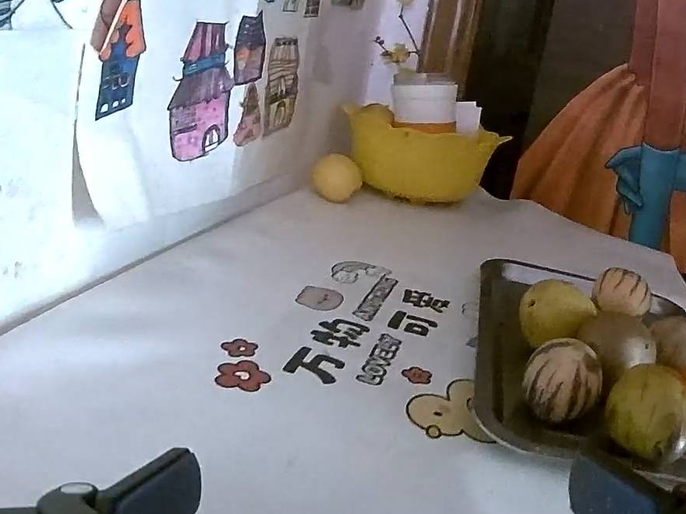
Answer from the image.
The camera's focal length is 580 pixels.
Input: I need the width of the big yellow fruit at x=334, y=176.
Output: about 5.3 cm
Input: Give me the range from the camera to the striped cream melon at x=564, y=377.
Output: about 31.0 cm
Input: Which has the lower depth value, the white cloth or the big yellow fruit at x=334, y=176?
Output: the white cloth
